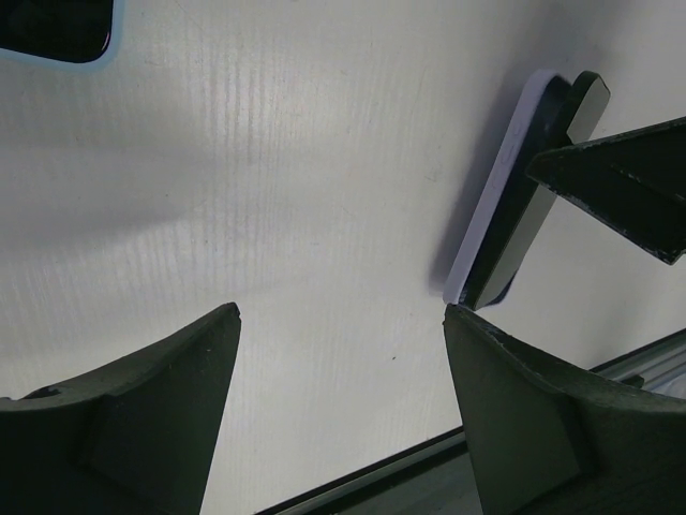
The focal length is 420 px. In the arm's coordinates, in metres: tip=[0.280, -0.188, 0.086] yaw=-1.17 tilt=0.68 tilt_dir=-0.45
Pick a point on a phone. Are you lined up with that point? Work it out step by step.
Phone: pixel (68, 34)
Spot straight below the gripper: (266, 245)
Error right in the image ≈ -0.061 m
Error up in the image ≈ 0.088 m
Image right, in the arm's axes = (cos(yaw), sin(yaw)) = (cos(-1.17), sin(-1.17)) = (0.390, -0.921)
Image up, in the arm's axes = (-sin(yaw), cos(yaw)) = (0.921, 0.390)
Move = error right × image right + error up × image up = -0.061 × (0.390, -0.921) + 0.088 × (0.921, 0.390) = (0.057, 0.091) m
Goal = tip + move = (0.280, -0.188) + (0.057, 0.091) = (0.337, -0.097) m
Distance to move = √(0.057² + 0.091²) = 0.107 m
Lined up (within 0.02 m)? 0.107 ≥ 0.02, so no
